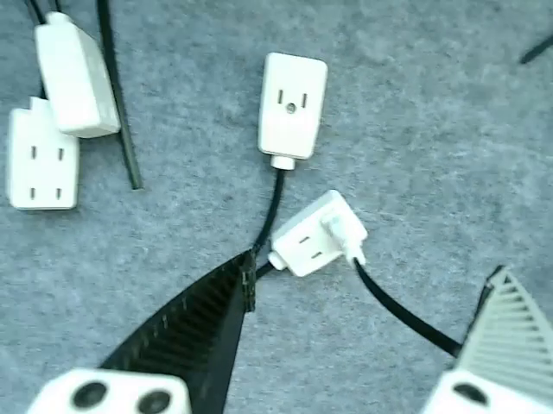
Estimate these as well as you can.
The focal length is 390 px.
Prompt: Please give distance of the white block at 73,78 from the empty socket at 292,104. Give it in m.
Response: 0.100

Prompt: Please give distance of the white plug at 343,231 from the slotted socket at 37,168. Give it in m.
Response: 0.155

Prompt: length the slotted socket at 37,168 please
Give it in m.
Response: 0.054

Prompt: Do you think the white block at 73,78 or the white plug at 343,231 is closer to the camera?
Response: white block

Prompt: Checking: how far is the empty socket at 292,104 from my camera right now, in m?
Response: 0.191

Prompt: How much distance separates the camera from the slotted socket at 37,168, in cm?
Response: 19.1

